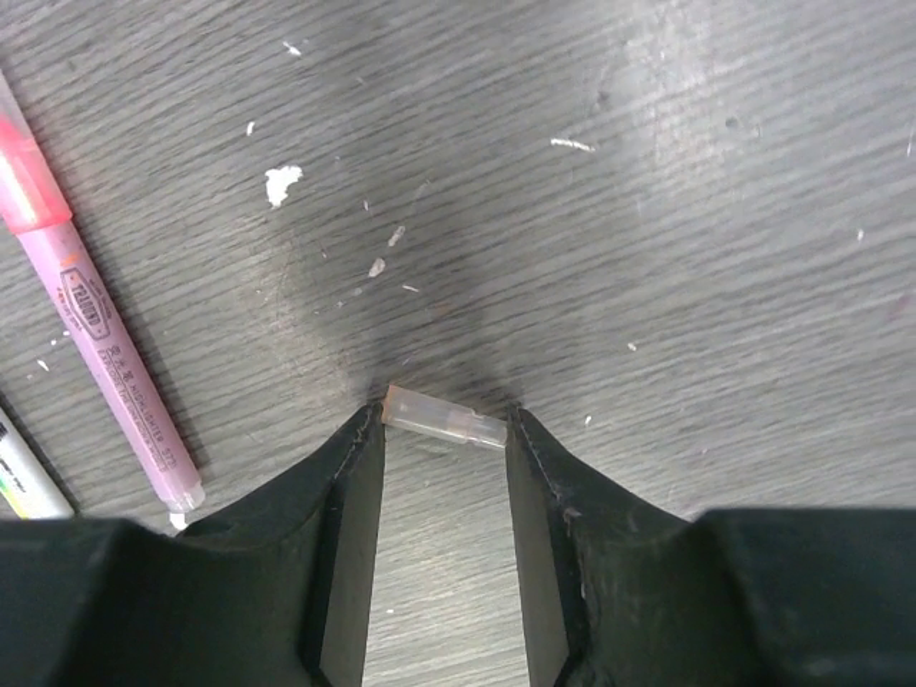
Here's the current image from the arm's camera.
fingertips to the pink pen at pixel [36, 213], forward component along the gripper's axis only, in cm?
1.7
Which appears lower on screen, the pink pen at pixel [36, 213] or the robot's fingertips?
the robot's fingertips
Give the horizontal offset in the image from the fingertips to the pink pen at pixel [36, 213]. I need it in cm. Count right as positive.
-8.7
